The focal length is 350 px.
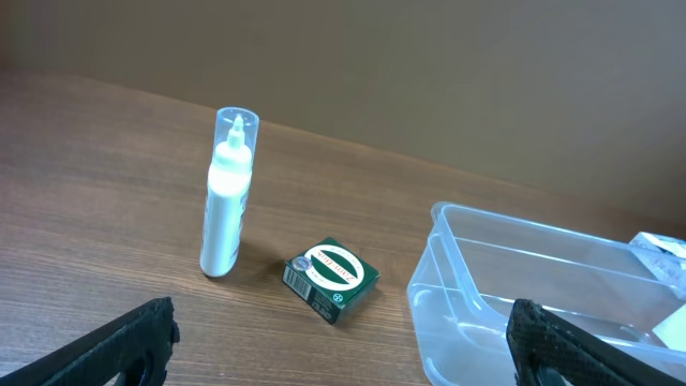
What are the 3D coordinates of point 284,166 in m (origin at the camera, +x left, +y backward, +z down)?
(0.082, -0.484, -0.038)

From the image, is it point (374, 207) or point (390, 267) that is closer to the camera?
point (390, 267)

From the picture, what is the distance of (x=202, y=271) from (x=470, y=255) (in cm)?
24.7

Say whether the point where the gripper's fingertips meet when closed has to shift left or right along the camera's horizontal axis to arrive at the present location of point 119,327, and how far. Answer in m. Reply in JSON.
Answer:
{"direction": "left", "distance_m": 0.047}

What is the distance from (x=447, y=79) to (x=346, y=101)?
0.552 feet

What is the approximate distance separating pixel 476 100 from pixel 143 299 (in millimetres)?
551

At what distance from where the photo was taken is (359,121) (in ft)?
1.973

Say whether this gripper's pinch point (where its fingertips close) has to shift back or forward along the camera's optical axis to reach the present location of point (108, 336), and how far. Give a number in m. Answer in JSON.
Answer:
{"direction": "back", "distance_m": 0.025}

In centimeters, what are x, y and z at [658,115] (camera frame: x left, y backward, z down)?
(-55.9, -61.1, -13.9)

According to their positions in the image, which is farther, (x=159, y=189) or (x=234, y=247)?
(x=159, y=189)

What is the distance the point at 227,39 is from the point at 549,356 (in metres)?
0.567

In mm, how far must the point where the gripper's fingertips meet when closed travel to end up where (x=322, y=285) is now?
200

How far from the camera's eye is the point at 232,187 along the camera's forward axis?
250 millimetres

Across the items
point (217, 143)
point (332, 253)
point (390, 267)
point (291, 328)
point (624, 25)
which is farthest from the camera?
point (624, 25)

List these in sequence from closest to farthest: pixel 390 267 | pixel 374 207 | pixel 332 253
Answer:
pixel 332 253, pixel 390 267, pixel 374 207

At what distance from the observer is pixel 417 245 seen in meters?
0.418

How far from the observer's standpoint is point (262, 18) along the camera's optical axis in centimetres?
51.0

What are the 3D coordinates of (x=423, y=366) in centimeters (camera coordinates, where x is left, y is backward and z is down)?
(-6.5, -28.1, 14.0)

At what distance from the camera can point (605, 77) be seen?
0.571 meters

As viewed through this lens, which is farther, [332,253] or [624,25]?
[624,25]

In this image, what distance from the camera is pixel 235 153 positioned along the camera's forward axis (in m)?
0.253

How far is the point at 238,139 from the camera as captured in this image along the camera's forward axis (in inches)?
9.84

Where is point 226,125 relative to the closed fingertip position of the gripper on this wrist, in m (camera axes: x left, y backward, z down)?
(0.082, -0.150, -0.081)

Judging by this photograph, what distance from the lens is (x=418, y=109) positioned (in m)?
0.593

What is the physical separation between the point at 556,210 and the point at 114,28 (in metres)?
0.782

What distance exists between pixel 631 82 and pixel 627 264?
1.289 ft

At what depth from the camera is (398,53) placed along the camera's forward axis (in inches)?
21.33
